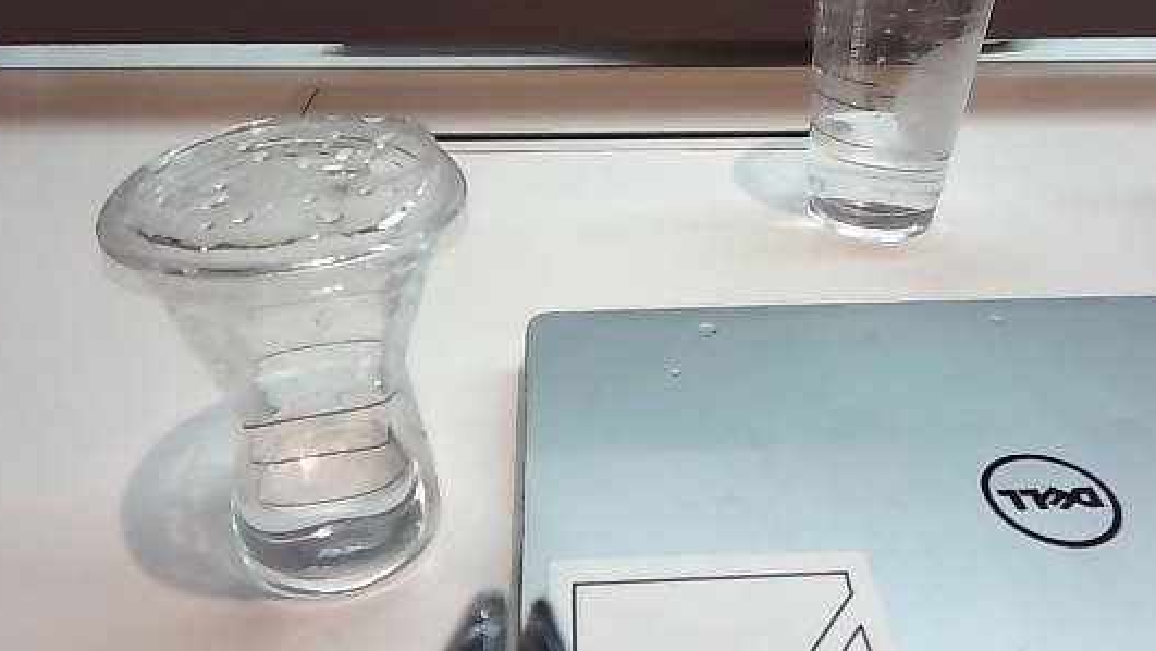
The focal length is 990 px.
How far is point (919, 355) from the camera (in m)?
0.37
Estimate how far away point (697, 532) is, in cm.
29.3
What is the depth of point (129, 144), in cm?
59.2
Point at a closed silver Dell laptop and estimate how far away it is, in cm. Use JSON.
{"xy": [921, 475], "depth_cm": 31.5}
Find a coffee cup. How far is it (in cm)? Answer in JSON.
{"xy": [299, 364], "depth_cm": 25.0}
